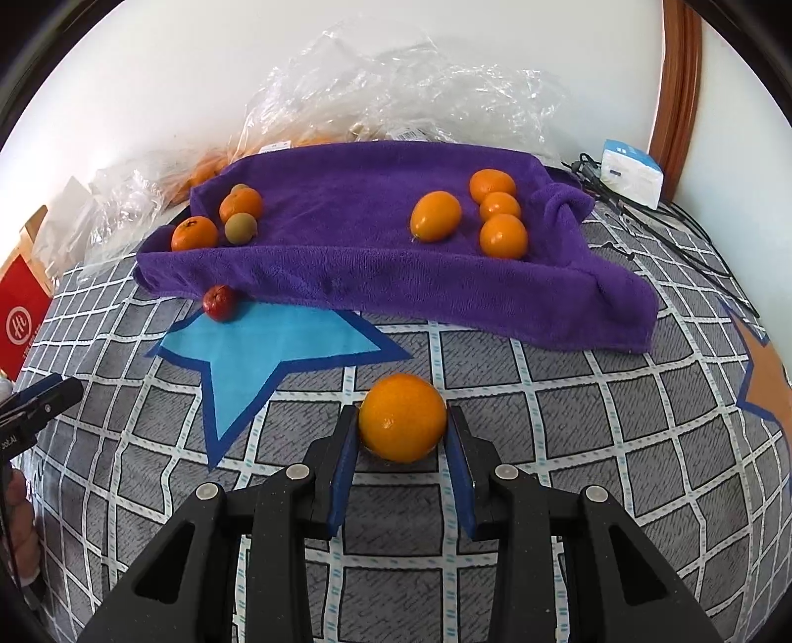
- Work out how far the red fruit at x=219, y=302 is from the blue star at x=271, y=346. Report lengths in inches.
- 1.8 inches
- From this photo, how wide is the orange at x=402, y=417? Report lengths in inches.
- 1.2 inches
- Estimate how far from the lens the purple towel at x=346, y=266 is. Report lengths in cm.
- 14.7 centimetres
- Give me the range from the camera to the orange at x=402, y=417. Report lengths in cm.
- 10.1 centimetres
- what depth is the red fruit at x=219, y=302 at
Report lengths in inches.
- 6.3 inches
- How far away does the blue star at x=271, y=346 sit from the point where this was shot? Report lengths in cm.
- 15.8 centimetres
